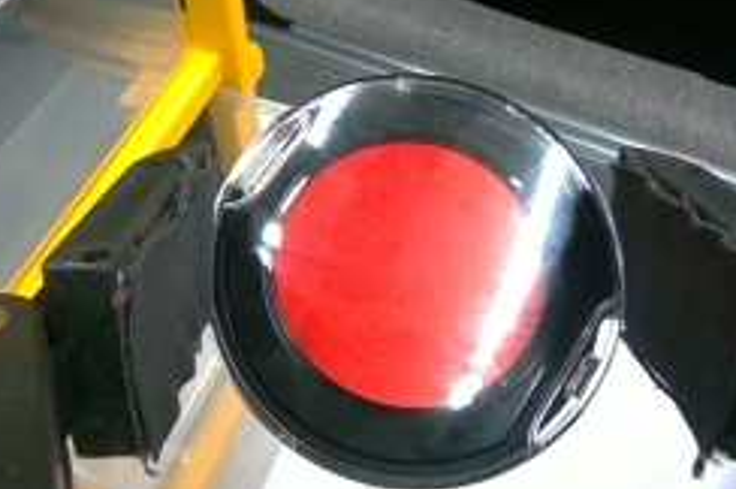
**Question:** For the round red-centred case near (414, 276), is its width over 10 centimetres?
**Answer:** no

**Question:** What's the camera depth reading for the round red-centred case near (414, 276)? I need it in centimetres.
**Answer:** around 8.3 centimetres

